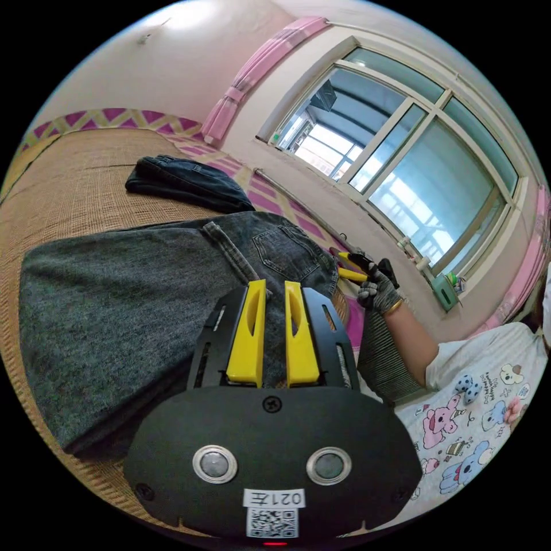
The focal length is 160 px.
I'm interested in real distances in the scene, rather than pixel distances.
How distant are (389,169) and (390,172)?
27 millimetres

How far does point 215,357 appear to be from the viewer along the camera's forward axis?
0.068 m

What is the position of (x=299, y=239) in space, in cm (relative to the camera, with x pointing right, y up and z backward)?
(5.9, 11.9, -45.3)

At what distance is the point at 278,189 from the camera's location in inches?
39.68

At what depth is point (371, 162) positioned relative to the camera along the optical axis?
0.882m

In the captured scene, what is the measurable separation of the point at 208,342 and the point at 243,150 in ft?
5.193

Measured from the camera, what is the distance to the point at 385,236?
939mm

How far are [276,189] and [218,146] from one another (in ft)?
3.053

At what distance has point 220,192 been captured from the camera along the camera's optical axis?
1.201ft

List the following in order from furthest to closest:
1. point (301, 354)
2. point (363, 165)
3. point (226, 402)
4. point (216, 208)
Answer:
point (363, 165) → point (216, 208) → point (301, 354) → point (226, 402)

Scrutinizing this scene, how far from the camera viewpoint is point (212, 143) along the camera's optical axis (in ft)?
3.890

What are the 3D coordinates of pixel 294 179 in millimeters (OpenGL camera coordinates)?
(113, 739, -1046)

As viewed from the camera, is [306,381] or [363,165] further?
[363,165]

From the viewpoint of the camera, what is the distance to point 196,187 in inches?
12.61

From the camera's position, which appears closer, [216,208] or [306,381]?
[306,381]

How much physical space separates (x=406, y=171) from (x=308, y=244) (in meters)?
1.187

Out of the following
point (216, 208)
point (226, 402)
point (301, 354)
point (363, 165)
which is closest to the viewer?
point (226, 402)

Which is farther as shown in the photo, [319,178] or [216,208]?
[319,178]

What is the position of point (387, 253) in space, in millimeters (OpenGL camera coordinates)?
(752, 193, -966)

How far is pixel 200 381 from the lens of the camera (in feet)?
0.194

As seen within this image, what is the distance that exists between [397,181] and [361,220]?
0.477 m

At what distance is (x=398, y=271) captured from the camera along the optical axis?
0.971 meters

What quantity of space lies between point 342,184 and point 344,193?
2.86 inches
